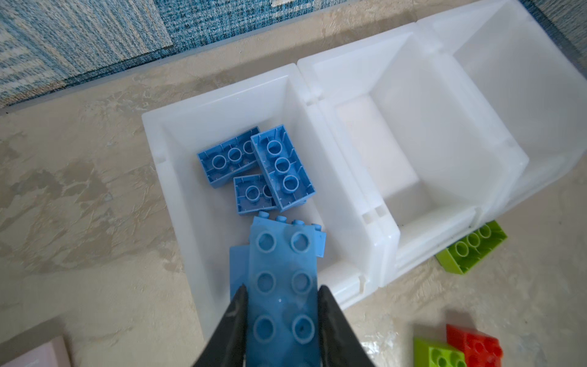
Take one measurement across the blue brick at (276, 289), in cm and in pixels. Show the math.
Actual size ≈ 3.0 cm
Edges: (248, 289), (317, 289)
Size in pixels = 317 - 248 = 69 px
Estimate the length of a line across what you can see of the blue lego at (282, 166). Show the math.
Actual size ≈ 3.2 cm
Edges: (264, 175), (299, 160)
Size in pixels = √((299 - 264)² + (175 - 160)²) = 38 px
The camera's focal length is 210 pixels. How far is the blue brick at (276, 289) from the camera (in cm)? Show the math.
Depth = focal length · actual size / size in pixels = 210 · 3.0 / 69 = 9.1 cm
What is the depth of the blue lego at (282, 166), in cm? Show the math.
Depth = focal length · actual size / size in pixels = 210 · 3.2 / 38 = 17.7 cm
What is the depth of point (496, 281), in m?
0.21
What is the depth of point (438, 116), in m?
0.18
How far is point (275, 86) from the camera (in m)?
0.16
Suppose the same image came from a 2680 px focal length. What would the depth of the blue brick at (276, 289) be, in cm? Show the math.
Depth = focal length · actual size / size in pixels = 2680 · 3.0 / 69 = 116.5 cm
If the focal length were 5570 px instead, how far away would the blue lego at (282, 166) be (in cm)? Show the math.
Depth = focal length · actual size / size in pixels = 5570 · 3.2 / 38 = 469.1 cm
